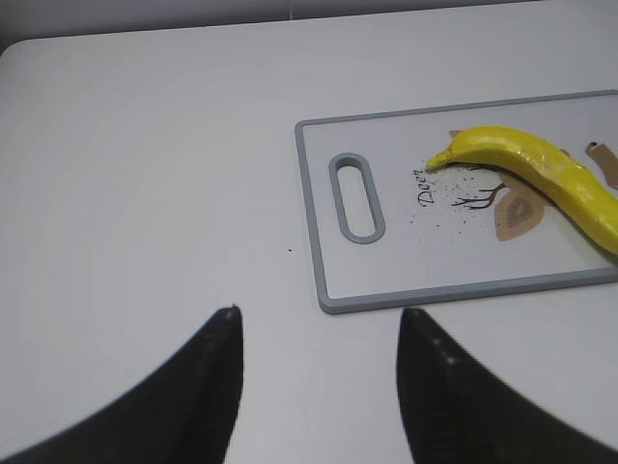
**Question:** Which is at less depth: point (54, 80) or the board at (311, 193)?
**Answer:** The board at (311, 193)

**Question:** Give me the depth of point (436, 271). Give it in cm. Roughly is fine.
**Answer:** 37 centimeters

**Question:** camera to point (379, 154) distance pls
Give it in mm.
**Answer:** 450 millimeters

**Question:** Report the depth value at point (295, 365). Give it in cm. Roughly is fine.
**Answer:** 33 centimeters

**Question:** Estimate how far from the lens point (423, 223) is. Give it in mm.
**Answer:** 398 millimeters

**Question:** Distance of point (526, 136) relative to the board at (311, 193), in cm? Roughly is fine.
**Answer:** 19 centimeters

